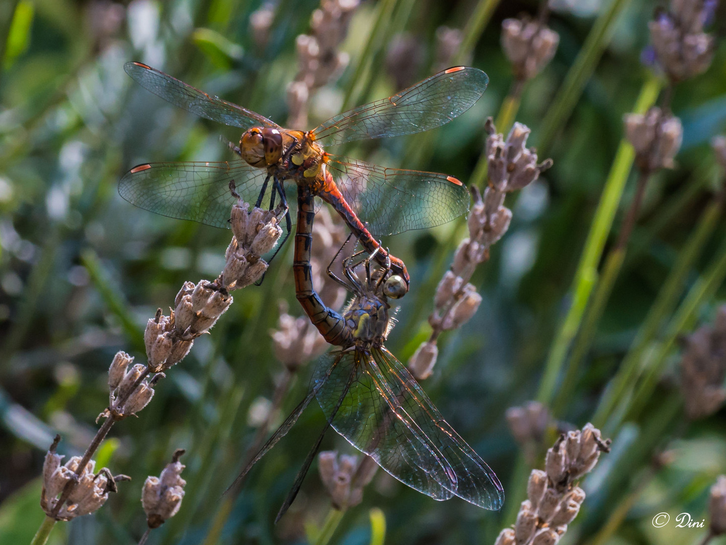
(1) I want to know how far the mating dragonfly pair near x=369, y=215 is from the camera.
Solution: Somewhere near 173 mm.
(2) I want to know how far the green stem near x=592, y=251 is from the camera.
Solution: Somewhere near 172 mm.
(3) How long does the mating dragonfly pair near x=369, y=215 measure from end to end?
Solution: It's about 80 mm long.
